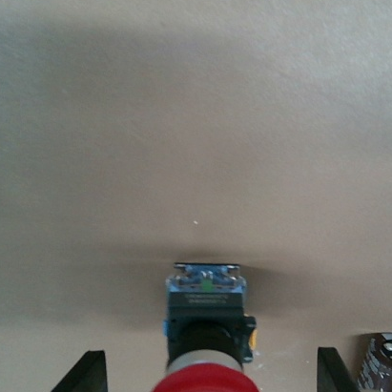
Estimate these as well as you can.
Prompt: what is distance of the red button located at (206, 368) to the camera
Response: 12.0 cm

